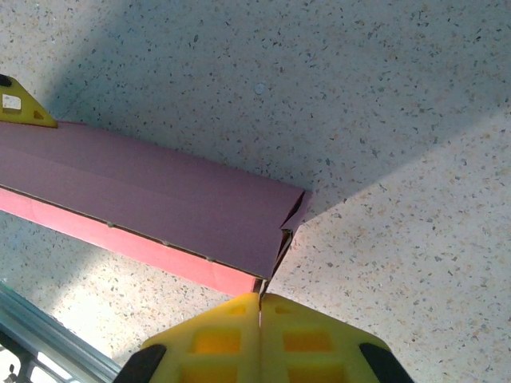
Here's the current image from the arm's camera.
### How far to the left or right of where the gripper is pointing is the box at pixel (160, 199)? Report lengths in cm. No need to be exact.
4 cm to the left.

### Could you estimate how far the box at pixel (160, 199) is from the camera? Report lengths in cm. No need to be exact.
Around 13 cm.

### Which vertical way does the arm shift, in its camera's picture, to aim straight at the box at pixel (160, 199)?
Up.

